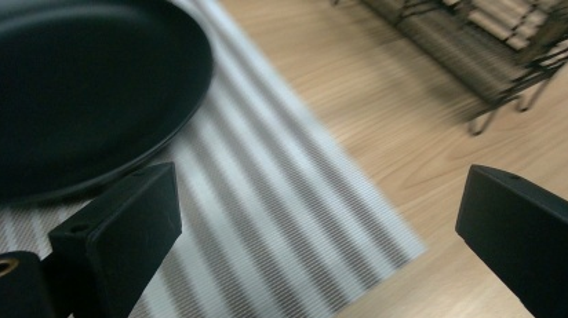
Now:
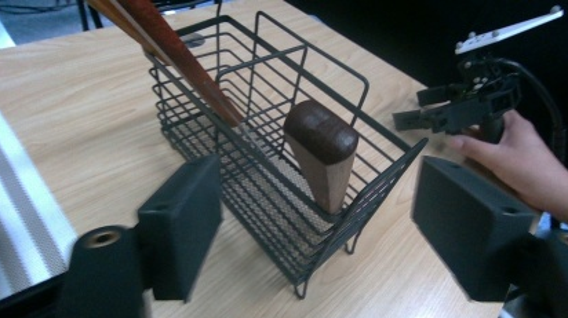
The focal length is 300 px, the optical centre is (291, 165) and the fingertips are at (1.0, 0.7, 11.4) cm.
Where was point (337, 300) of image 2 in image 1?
[512, 145]
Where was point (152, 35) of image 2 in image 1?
out of view
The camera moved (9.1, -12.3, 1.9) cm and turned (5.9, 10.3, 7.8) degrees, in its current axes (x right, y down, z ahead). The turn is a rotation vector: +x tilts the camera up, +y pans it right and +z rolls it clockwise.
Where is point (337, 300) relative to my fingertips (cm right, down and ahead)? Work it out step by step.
In image 1: (512, 145)
Lens distortion: small
Corrected for the turn = (512, 145) rotated by (-5.9, -10.3, -7.8) degrees = (435, 153)
Parallax in y = 153 - 300 = -147 px
Pixels from centre = 153 - 165 = -12 px
Depth = (focal length * move down - pixels from centre * move ahead) / parallax = (300 * (-12.3) - (-12) * 1.9) / (-147) = (-3690 - (-22.8)) / (-147) = -3667.2 / (-147) = 24.9 cm
Right of the camera ≈ 3.9 cm
Down from the camera ≈ 11.4 cm
From the fingertips = (right, down, depth) - fingertips = (3.9, 11.4, 24.9) - (1.0, 0.7, 11.4) = (2.9, 10.7, 13.5) cm
Between the fingers? no
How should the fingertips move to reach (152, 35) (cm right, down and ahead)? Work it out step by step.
In image 1: out of view, so can't triangulate
Depth by eye ≈ 12.1 cm
Right of the camera = (x - centre x) * depth / focal length = (152 - 291) * 12.1 / 300 = -5.6 cm
Down from the camera = (y - centre y) * depth / focal length = (35 - 165) * 12.1 / 300 = -5.2 cm
From the fingertips = (right, down, depth) - fingertips = (-5.6, -5.2, 12.1) - (1.0, 0.7, 11.4) = (-6.6, -5.9, 0.7) cm
Between the fingers? no
